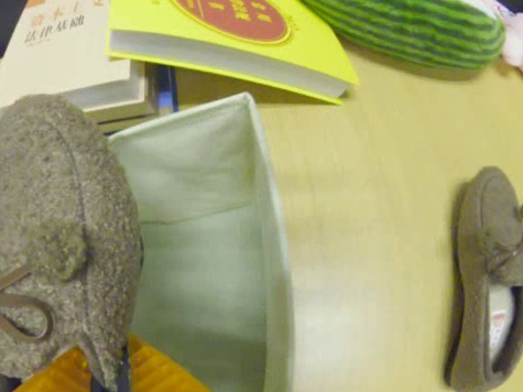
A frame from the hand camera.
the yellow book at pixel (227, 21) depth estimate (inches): 12.8
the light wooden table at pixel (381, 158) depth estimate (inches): 15.2
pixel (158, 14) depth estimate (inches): 11.3
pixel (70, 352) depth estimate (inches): 4.2
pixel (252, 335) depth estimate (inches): 12.0
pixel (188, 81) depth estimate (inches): 17.3
